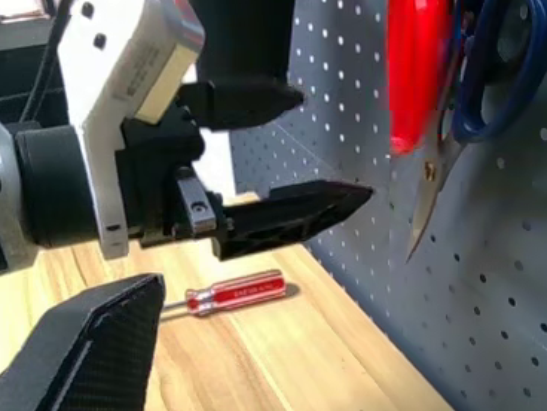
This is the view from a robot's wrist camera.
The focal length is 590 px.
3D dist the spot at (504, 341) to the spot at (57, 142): 26.1cm.
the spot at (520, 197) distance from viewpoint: 28.1cm.
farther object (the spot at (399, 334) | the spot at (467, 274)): The spot at (399, 334).
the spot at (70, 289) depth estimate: 55.9cm.
